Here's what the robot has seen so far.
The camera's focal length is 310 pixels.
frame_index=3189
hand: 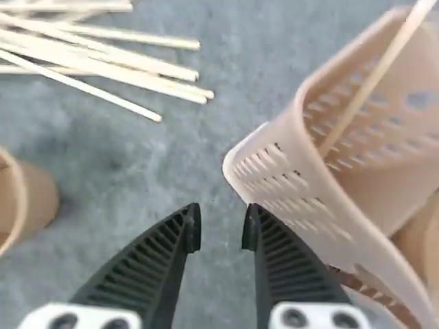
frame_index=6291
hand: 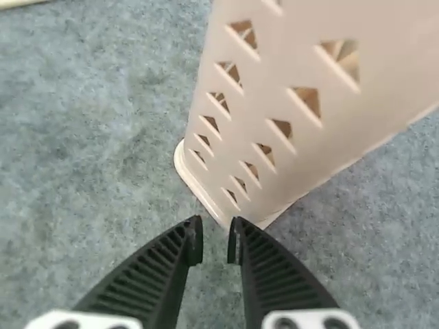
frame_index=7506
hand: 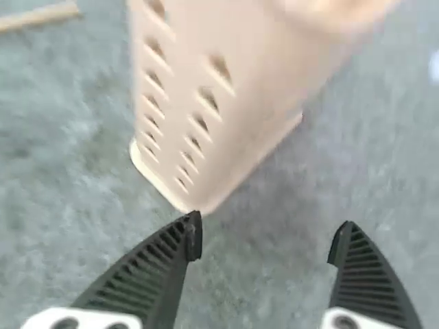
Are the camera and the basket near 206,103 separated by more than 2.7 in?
yes
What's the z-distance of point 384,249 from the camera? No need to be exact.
The depth of point 384,249 is 9 in.
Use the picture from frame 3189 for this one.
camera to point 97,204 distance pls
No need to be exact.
Along the camera's viewing axis, point 97,204 is 10 in out.
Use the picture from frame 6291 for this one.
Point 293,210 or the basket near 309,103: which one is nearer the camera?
Measured from the camera, the closer of point 293,210 and the basket near 309,103 is the basket near 309,103.
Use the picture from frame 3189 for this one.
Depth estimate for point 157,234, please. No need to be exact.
From where the picture was taken, point 157,234 is about 4 in away.
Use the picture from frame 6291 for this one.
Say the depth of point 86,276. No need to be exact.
The depth at point 86,276 is 5 in.
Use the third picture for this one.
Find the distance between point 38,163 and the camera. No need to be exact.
Point 38,163 appears at a camera distance of 7 in.
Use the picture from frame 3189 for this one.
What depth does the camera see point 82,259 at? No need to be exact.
Looking through the camera, point 82,259 is about 9 in away.
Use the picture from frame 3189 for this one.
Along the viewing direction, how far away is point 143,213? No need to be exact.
From the lens, point 143,213 is about 10 in away.
